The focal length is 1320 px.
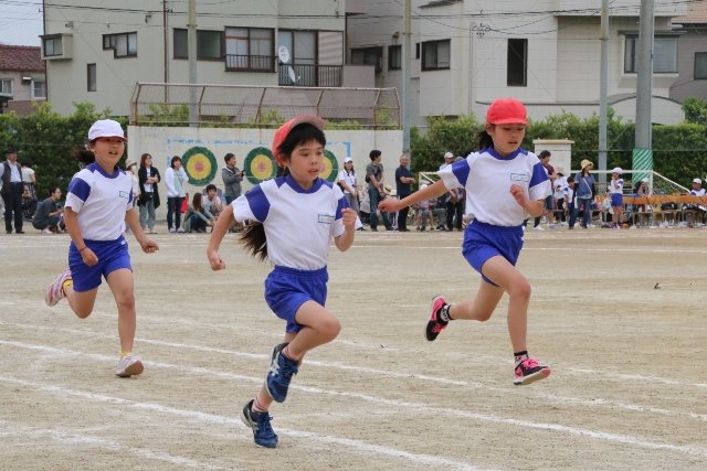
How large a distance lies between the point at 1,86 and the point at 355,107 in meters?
48.5

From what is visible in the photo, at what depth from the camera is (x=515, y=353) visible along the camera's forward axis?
8.83 metres

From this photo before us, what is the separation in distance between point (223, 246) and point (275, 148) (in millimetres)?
16645

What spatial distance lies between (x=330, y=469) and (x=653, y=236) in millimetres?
22885

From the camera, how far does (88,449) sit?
6.72m

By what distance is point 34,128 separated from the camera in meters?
38.8

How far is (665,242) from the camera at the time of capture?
26.3m

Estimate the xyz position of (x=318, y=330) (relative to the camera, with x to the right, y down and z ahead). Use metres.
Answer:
(-0.18, 0.48, 6.71)

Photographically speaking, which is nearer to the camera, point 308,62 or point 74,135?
point 74,135

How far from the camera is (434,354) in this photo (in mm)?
10320

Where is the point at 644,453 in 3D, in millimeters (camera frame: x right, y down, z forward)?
(1458, 1095, 6621)

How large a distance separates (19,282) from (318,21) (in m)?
36.9

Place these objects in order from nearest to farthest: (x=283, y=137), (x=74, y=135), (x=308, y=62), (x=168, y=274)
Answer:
(x=283, y=137), (x=168, y=274), (x=74, y=135), (x=308, y=62)

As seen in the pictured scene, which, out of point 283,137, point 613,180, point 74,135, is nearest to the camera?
point 283,137

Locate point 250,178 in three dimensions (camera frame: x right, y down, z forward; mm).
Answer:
(-2593, -1442, 33188)

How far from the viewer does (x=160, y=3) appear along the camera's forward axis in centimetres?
4981

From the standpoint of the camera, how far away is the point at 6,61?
78062 millimetres

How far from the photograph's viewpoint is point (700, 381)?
352 inches

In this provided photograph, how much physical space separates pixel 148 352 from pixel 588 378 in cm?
350

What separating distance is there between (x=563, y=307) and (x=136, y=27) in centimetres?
3924

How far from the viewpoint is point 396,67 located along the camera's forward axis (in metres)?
53.9

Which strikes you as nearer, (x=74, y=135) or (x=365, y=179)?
(x=365, y=179)
